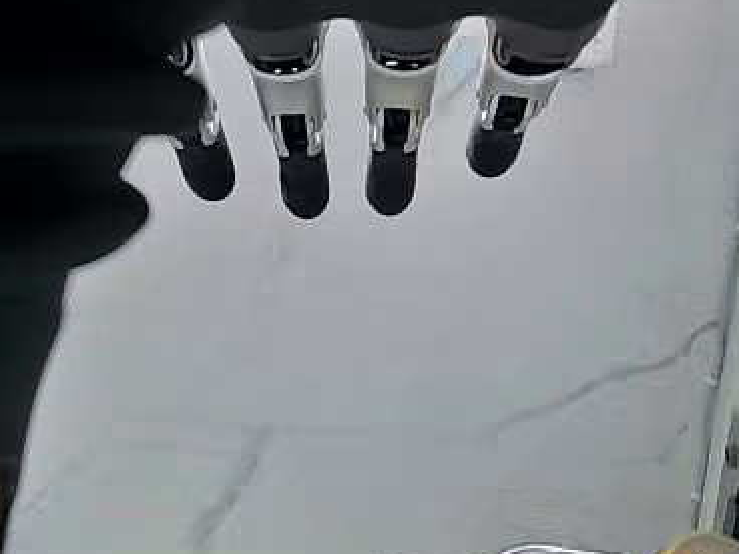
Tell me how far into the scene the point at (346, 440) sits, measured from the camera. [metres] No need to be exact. 1.01 metres.
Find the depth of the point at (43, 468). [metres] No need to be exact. 1.26 metres.
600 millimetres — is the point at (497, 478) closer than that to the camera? No.
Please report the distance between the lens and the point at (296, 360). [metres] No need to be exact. 0.96 metres.
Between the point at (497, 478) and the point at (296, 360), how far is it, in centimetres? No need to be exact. 36 centimetres.
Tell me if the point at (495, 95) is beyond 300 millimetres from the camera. No.
